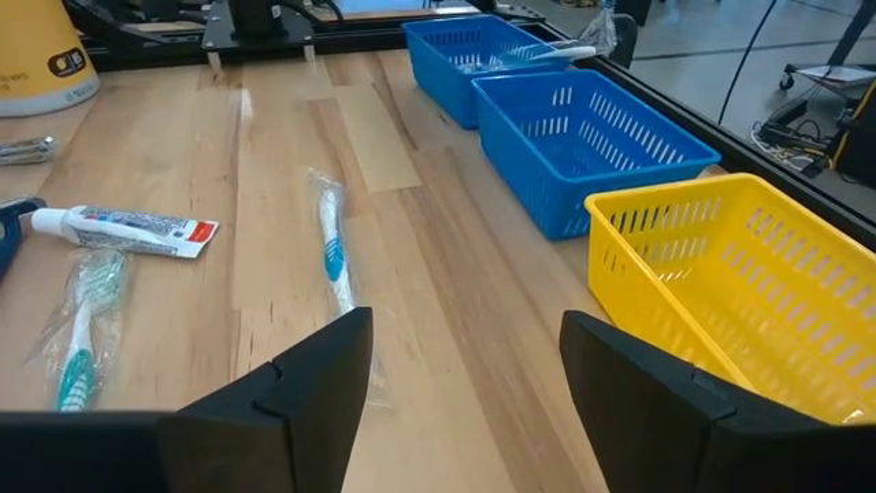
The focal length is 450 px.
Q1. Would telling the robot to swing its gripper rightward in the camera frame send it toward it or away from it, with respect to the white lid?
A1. away from it

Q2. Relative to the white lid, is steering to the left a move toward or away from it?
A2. toward

